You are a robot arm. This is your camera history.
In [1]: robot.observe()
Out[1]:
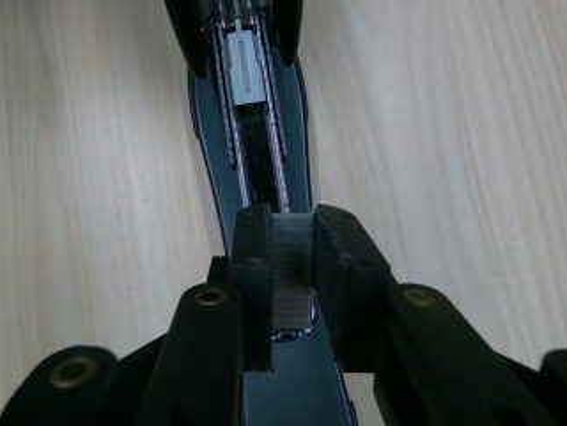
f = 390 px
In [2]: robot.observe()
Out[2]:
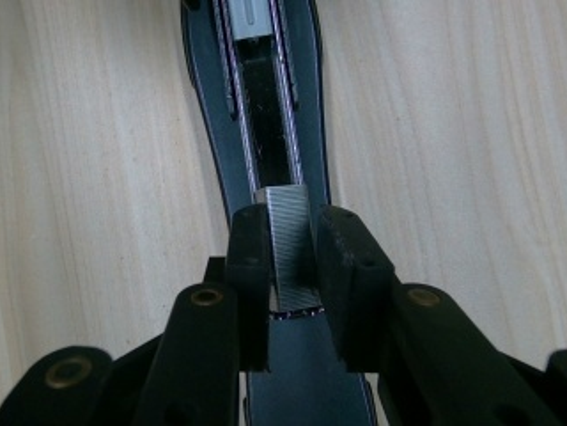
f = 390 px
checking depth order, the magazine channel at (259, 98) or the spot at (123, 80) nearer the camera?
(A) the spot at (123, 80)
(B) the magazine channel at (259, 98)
B
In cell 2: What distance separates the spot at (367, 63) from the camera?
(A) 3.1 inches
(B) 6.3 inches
B
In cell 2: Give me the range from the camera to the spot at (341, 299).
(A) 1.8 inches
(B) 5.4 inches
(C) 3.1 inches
C
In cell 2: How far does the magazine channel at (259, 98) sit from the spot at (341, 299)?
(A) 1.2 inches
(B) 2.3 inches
B
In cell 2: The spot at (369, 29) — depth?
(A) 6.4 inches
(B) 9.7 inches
A
